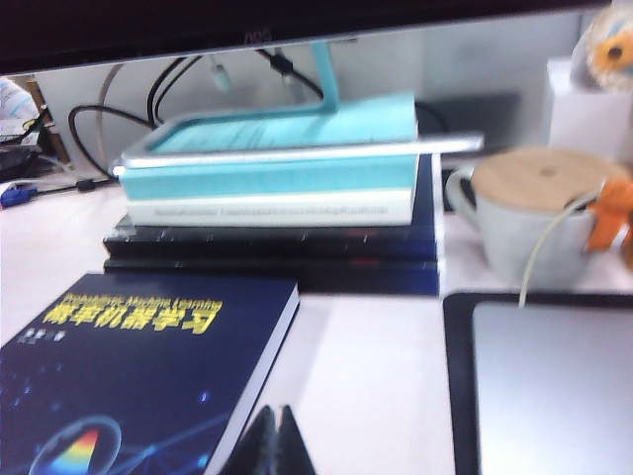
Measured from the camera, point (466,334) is twelve inches away.
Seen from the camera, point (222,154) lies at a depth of fifteen inches.
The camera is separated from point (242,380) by ten inches.
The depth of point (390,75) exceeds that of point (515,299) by eight inches.
